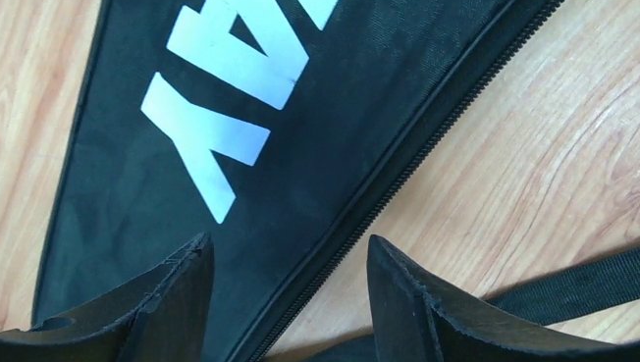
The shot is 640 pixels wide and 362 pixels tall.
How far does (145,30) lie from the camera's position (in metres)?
0.163

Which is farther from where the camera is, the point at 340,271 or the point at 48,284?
the point at 48,284

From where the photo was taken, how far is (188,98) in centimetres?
16.2

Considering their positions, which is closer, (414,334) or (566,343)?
(566,343)

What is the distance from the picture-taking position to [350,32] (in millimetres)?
146

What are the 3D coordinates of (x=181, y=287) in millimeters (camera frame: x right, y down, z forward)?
(-33, 26, 99)

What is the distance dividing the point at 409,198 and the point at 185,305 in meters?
0.092

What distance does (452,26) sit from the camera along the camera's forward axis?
14.0 cm

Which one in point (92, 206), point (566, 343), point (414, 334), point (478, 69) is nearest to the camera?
point (566, 343)

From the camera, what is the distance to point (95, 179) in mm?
186

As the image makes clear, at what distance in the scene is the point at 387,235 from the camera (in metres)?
0.166

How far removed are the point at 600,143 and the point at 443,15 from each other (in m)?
0.067

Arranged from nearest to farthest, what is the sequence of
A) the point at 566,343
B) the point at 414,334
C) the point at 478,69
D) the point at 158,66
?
the point at 566,343
the point at 414,334
the point at 478,69
the point at 158,66

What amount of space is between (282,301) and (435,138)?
89 mm

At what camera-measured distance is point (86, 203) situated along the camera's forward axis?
19.2cm

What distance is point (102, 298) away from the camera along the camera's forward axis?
0.285 ft

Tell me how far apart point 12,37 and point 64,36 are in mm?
30

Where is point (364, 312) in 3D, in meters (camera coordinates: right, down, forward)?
(0.018, 0.054, 0.173)

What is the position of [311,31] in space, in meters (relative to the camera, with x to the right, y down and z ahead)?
(-0.003, -0.052, 0.149)

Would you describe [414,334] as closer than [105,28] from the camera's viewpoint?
Yes

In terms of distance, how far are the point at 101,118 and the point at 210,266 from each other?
0.091 meters

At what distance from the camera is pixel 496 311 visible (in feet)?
0.292
